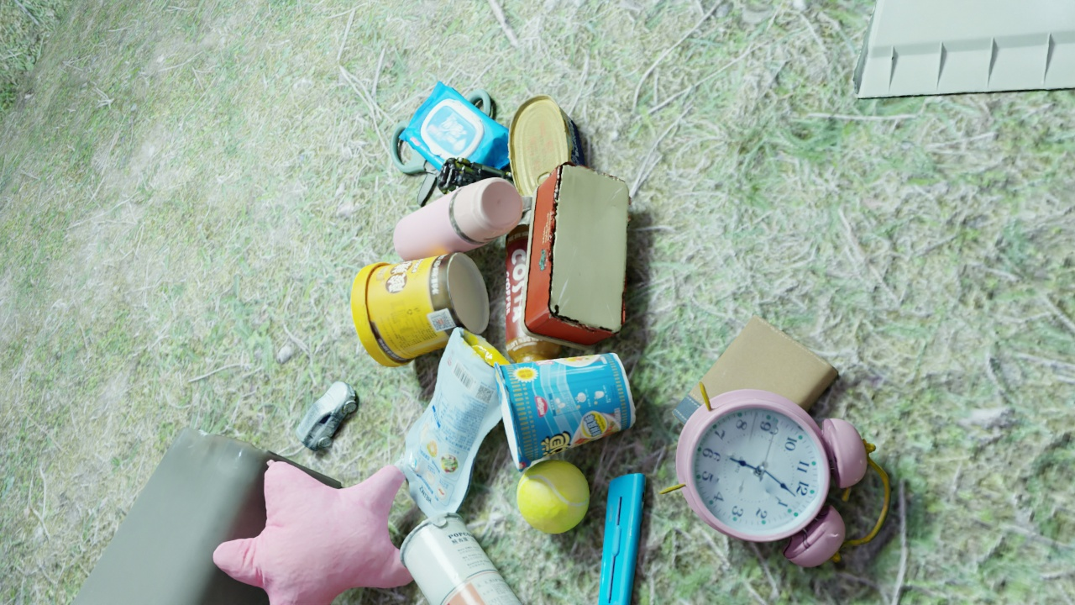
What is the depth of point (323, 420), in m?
0.91
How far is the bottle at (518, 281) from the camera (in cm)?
79.2
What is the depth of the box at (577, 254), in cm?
75.0
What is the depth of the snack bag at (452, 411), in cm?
78.6
